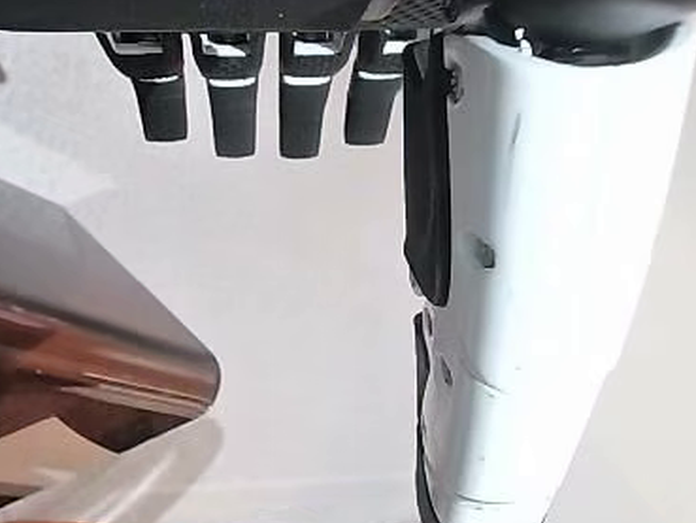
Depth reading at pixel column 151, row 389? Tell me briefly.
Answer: Its depth is about 453 millimetres.
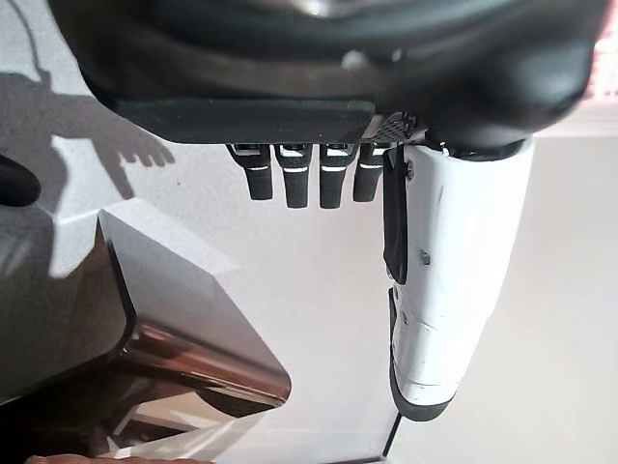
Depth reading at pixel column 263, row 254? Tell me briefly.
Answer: Its depth is about 805 millimetres.
